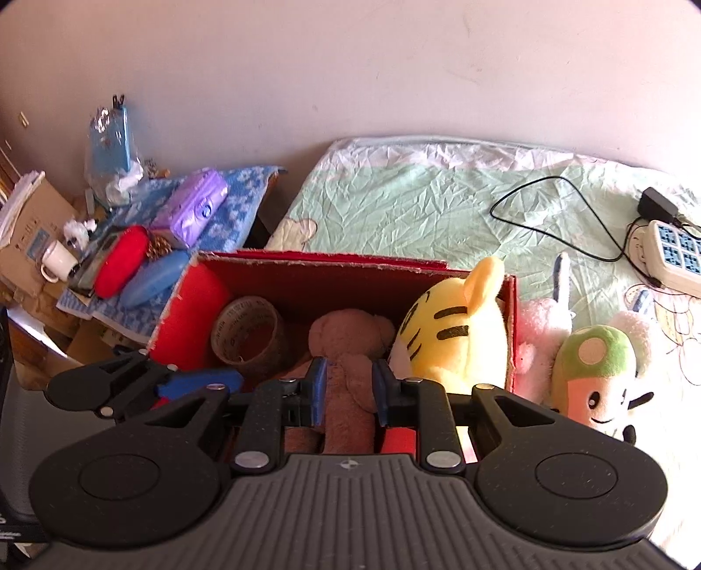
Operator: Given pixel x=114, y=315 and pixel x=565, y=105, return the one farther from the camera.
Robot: pixel x=114, y=315
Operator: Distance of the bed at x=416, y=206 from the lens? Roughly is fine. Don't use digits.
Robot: forty-four centimetres
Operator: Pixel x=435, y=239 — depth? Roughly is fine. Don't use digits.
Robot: forty centimetres
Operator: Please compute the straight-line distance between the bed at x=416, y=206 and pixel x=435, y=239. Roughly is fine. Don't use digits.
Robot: seven centimetres
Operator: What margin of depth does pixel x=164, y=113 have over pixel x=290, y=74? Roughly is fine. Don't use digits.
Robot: fourteen centimetres
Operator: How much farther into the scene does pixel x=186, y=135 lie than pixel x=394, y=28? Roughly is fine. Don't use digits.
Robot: thirty centimetres
